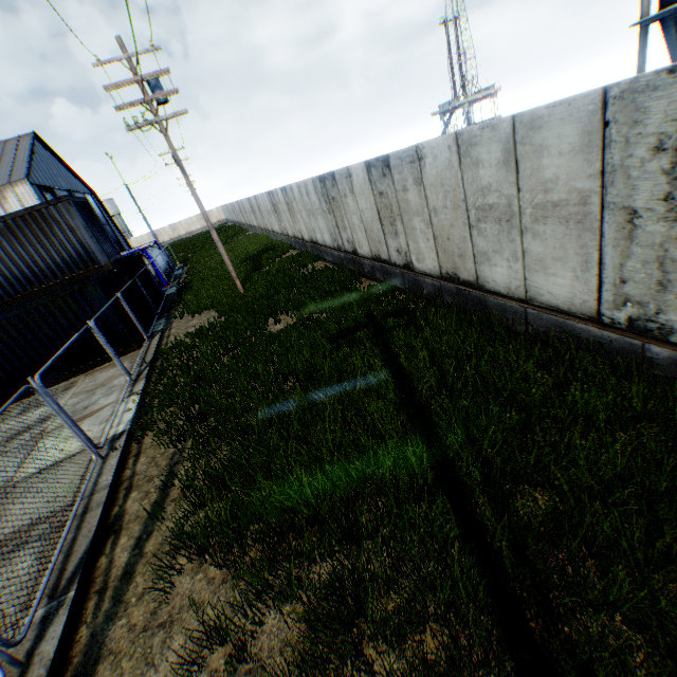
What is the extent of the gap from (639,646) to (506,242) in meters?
5.18

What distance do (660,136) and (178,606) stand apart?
7.51m

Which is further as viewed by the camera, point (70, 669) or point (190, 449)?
point (190, 449)

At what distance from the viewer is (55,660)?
13.0 feet

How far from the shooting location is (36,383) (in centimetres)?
634

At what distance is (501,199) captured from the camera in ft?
18.0

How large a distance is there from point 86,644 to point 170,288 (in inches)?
885

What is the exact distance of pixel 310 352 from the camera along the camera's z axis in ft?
26.3

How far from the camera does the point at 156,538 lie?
17.1ft

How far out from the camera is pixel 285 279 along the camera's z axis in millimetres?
15000

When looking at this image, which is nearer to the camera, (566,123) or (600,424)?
(600,424)

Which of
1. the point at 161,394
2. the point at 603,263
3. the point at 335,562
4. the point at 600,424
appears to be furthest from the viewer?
the point at 161,394

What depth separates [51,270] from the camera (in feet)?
44.8

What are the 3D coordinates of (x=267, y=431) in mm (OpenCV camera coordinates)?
(-1247, 1616, 5910)

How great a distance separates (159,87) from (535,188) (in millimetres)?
14251

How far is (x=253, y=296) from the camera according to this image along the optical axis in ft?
48.3

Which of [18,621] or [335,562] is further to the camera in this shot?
[18,621]

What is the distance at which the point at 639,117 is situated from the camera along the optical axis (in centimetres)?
349

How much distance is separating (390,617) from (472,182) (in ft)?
20.5

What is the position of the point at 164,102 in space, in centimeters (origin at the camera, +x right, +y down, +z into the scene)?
(-660, -897, 1284)

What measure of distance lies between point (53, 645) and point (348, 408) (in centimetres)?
475

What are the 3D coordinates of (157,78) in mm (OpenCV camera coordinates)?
(-6733, -9638, 12562)

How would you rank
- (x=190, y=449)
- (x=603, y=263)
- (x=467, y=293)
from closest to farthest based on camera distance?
(x=603, y=263) < (x=190, y=449) < (x=467, y=293)
